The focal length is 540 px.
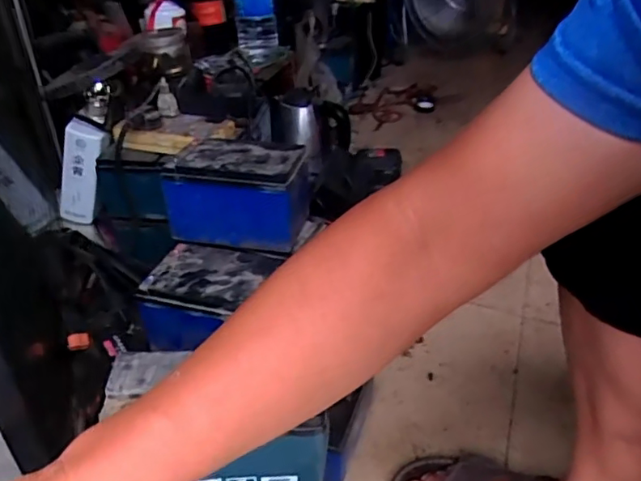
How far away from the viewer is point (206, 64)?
1268mm

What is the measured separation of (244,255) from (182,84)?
1.440 feet

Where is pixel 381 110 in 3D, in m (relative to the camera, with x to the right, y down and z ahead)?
(0.205, -0.436, 1.815)

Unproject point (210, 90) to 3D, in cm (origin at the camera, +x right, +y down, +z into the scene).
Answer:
(-19.0, -26.0, 93.7)

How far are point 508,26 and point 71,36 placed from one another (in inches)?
88.97

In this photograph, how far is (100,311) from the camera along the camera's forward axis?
746 millimetres

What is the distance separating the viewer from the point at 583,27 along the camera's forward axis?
0.840 ft

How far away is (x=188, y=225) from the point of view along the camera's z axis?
25.68 inches

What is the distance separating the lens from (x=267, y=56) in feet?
4.225

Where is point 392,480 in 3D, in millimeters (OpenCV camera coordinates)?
(88, 297, 669)

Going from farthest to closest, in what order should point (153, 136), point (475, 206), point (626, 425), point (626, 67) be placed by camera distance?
point (153, 136) → point (626, 425) → point (475, 206) → point (626, 67)

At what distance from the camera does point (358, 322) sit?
307 millimetres

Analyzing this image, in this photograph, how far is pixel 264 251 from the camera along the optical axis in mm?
631

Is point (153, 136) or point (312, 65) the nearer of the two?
point (153, 136)

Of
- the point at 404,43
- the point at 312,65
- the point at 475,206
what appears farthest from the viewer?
the point at 404,43

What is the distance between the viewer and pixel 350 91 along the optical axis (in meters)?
1.918

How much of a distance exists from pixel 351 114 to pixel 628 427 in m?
1.439

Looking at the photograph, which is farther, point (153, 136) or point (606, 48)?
point (153, 136)

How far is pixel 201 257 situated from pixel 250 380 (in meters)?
0.374

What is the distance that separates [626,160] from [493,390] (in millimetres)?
636

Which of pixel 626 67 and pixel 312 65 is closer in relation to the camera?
pixel 626 67

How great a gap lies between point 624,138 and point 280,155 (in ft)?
1.388

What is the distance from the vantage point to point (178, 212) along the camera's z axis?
64.5 centimetres
